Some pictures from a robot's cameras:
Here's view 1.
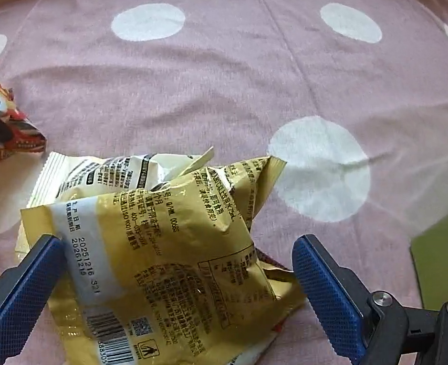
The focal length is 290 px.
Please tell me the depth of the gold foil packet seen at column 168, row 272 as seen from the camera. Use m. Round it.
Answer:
Looks like 0.10 m.
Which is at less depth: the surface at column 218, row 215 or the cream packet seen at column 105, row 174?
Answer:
That would be the surface at column 218, row 215.
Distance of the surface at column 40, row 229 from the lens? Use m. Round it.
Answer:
0.10 m, roughly.
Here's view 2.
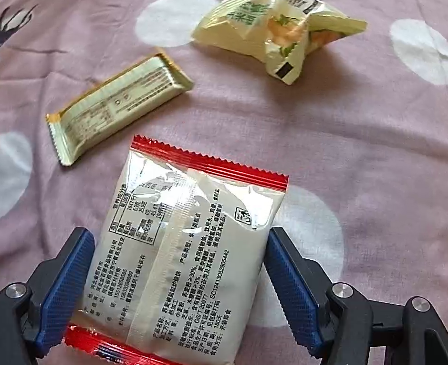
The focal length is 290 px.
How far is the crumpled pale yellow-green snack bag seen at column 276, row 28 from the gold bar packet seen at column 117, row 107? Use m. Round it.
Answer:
Approximately 0.11 m.
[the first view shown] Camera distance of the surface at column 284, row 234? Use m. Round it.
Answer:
I'd estimate 0.15 m.
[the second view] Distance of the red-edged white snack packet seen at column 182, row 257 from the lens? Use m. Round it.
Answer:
About 0.10 m from the camera.
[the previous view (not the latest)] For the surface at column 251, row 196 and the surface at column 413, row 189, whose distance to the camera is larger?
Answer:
I'd go with the surface at column 413, row 189.
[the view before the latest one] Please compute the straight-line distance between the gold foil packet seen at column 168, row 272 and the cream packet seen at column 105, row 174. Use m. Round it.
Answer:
It comes to 0.05 m.
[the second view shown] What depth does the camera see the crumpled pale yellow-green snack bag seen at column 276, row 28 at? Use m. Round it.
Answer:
It's roughly 0.16 m from the lens.
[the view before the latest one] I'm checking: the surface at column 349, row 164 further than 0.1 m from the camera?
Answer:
yes
